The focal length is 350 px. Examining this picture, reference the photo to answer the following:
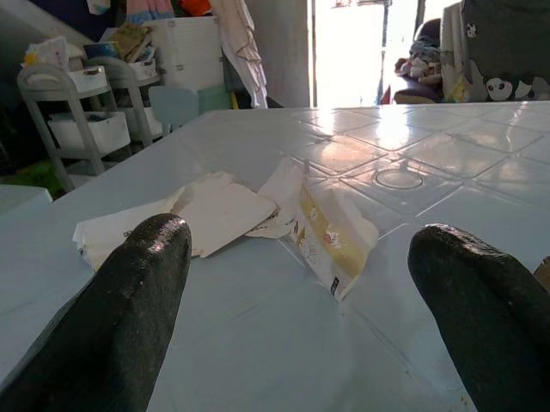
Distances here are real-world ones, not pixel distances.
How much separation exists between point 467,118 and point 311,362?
21.99 inches

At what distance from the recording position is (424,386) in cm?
17.0

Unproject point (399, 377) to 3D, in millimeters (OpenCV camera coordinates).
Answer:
(62, 88, 177)

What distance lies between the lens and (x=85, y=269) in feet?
0.914

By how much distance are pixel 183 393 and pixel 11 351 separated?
0.117m

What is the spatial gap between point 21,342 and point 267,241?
0.587ft

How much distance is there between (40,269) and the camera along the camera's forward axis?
28.4 cm

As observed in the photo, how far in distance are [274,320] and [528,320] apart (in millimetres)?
168

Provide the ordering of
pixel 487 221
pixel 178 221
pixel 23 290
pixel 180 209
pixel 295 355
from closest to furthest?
pixel 178 221
pixel 295 355
pixel 23 290
pixel 487 221
pixel 180 209

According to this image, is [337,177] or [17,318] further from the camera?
[337,177]

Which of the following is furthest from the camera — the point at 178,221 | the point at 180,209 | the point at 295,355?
the point at 180,209

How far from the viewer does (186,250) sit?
101 millimetres

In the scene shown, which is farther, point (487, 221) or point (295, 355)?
point (487, 221)

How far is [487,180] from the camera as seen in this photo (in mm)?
375

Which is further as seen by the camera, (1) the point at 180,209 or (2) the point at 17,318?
(1) the point at 180,209

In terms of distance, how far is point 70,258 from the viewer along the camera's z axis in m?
0.294

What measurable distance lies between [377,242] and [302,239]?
2.67 inches

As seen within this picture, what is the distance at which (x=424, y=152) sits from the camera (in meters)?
0.465

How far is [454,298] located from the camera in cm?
8.4

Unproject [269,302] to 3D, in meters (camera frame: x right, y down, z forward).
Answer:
(-0.006, 0.065, 0.231)

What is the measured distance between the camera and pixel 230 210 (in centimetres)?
32.5

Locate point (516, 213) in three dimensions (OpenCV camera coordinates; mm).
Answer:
(213, 7, 310)

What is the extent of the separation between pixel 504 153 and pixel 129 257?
1.625 ft
